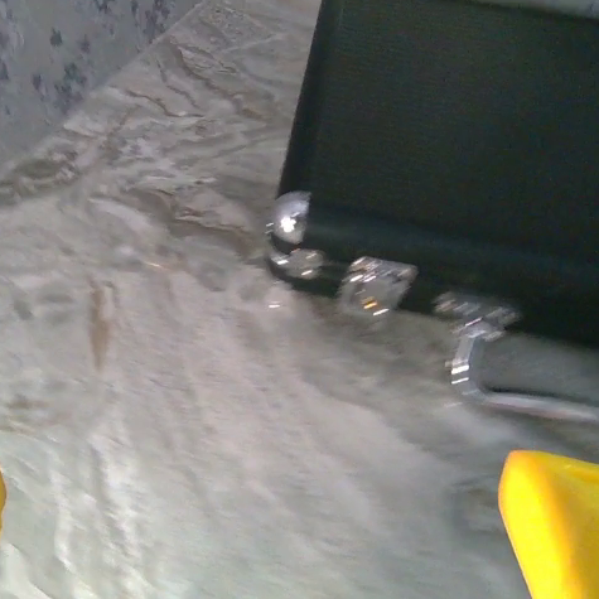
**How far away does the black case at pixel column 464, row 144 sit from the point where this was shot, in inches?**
9.1

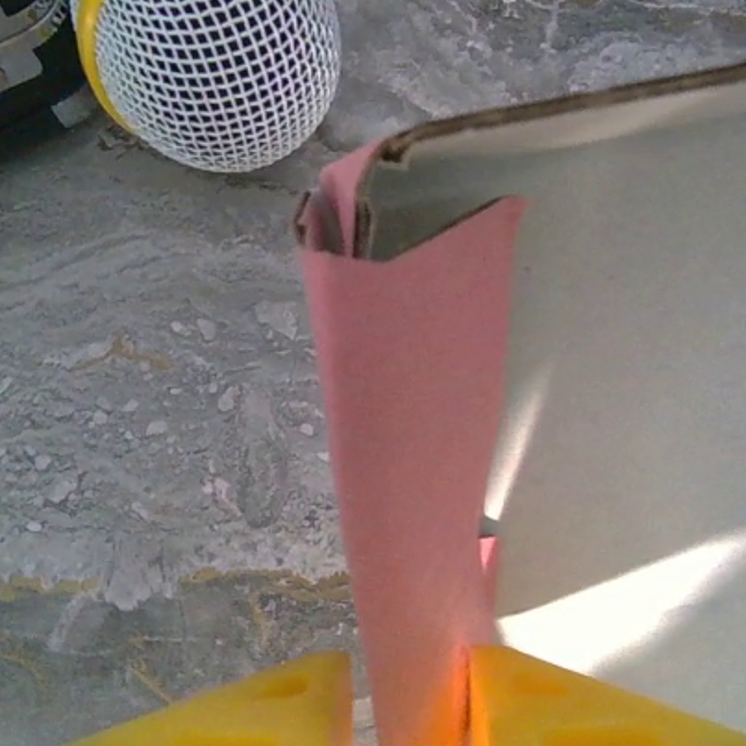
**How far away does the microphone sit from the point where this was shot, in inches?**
5.1

